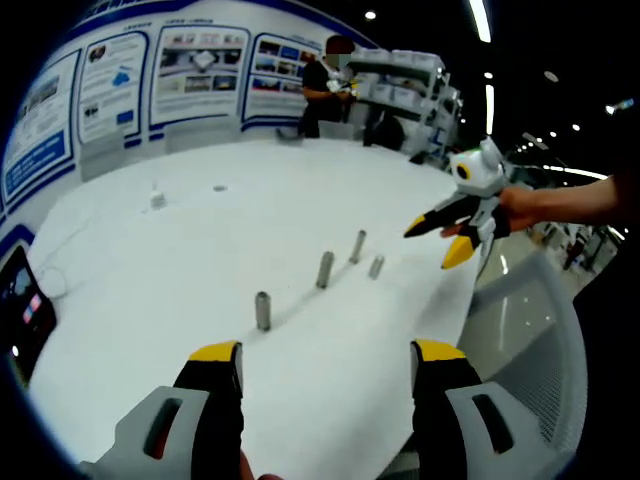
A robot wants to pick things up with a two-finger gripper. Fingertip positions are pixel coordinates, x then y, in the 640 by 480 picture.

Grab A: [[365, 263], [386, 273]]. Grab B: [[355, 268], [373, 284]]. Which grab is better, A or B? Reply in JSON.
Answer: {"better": "A", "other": "misses"}

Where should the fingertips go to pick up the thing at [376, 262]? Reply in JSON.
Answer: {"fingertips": [[365, 263], [386, 273]]}

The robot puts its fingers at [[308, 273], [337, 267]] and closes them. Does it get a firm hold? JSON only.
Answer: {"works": true}

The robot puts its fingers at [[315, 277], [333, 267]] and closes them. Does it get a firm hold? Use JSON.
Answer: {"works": true}

